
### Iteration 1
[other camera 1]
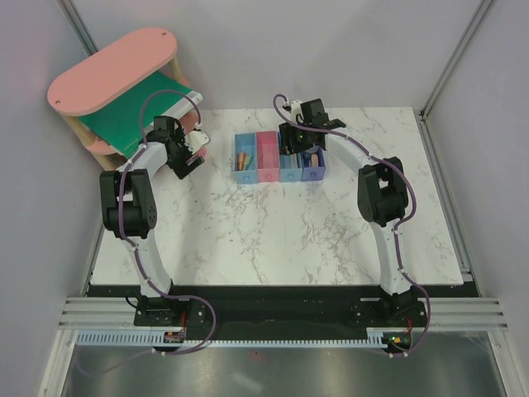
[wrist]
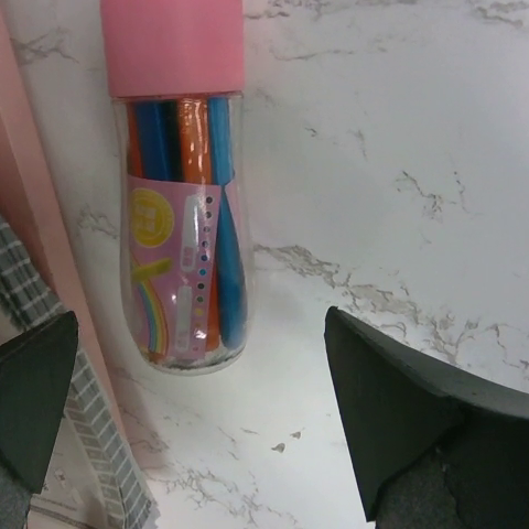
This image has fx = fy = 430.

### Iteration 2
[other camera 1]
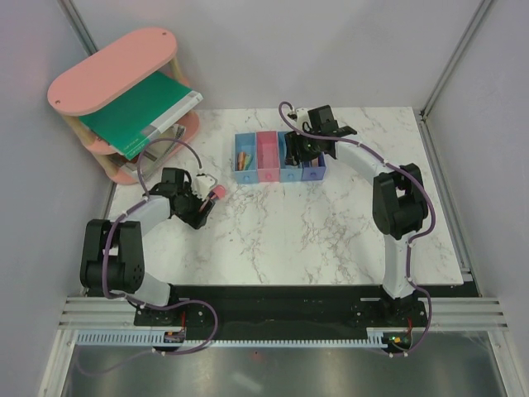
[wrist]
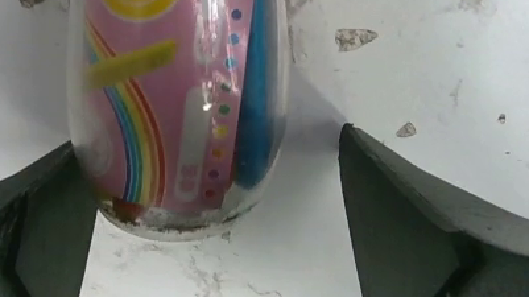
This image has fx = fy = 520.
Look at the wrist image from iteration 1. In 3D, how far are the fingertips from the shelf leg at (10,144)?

about 3.8 in

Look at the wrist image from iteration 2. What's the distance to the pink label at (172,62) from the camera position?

about 3.9 in

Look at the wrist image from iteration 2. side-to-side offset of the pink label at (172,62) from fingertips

0.3 in left

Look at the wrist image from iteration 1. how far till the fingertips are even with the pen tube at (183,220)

about 0.6 in

